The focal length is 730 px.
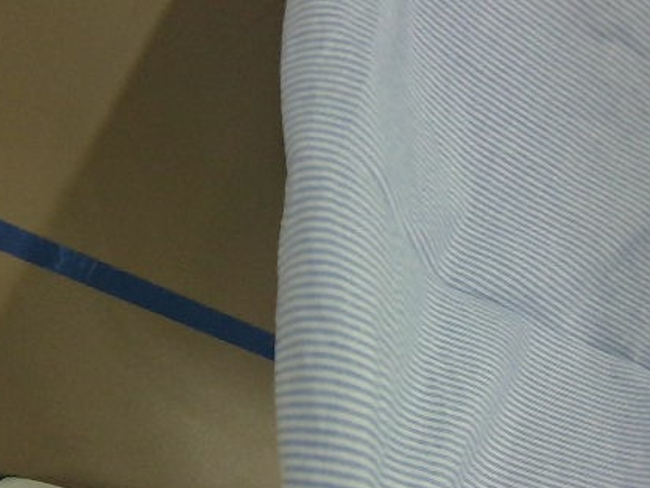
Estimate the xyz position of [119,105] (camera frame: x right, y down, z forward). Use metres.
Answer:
(-0.068, -0.046, 0.241)

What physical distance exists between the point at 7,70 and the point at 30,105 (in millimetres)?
12

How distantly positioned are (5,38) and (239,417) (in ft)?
0.514

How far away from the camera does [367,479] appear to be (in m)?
0.146

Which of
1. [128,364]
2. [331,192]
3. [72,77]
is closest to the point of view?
[331,192]

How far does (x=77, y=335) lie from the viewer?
253mm

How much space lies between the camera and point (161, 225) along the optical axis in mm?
253

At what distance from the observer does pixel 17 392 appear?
24.9cm

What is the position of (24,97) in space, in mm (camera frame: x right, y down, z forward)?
(-97, -47, 232)

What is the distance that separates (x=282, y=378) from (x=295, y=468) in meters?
0.020

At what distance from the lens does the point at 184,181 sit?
252 mm

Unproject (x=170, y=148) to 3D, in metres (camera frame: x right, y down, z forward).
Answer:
(-0.053, -0.033, 0.248)

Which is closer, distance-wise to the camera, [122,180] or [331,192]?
[331,192]

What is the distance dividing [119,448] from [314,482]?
0.149m

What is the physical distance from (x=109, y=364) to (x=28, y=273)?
4.4 centimetres

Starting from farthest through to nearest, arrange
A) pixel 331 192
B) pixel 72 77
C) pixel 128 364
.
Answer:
pixel 128 364 → pixel 72 77 → pixel 331 192

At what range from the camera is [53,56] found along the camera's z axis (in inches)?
9.13

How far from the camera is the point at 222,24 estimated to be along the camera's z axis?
0.245 meters

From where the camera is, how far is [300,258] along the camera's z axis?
160 millimetres

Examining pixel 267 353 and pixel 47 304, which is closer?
pixel 47 304

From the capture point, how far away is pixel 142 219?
251mm

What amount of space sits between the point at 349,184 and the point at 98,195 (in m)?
0.110
